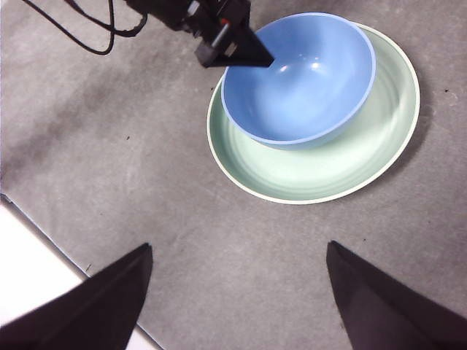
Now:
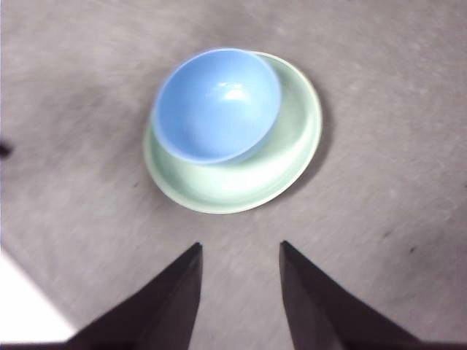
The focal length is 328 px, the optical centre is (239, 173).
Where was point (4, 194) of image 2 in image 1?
[14, 161]
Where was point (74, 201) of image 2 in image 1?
[74, 159]
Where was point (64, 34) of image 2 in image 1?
[65, 18]
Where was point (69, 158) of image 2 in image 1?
[70, 123]
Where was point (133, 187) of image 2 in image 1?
[127, 140]
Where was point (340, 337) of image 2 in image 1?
on the gripper
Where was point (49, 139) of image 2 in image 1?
[53, 109]
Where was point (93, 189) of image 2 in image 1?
[91, 147]
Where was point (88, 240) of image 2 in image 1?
[88, 191]
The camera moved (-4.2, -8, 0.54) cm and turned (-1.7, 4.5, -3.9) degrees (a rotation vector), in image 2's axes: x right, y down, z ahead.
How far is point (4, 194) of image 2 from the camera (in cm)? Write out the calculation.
Match in image 1: (14, 161)
Lens distortion: small
Without the rotation = (14, 161) rotated by (1.7, -4.5, 3.9) degrees = (-25, 133)
Shift in y = 133 - 194 = -61 px
Pixels from centre = 133 - 173 = -40 px
Depth = (focal length * move down - pixels from centre * move ahead) / shift = (328 * (-8) - (-40) * 0.54) / (-61) = (-2624 - (-21.6)) / (-61) = -2602.4 / (-61) = 42.7 cm
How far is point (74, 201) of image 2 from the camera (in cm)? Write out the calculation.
Match in image 1: (74, 159)
Lens distortion: small
Without the rotation = (74, 159) rotated by (1.7, -4.5, 3.9) degrees = (42, 136)
Shift in y = 136 - 201 = -65 px
Pixels from centre = 136 - 173 = -37 px
Depth = (focal length * move down - pixels from centre * move ahead) / shift = (328 * (-8) - (-37) * 0.54) / (-65) = (-2624 - (-19.98)) / (-65) = -2604.02 / (-65) = 40.1 cm
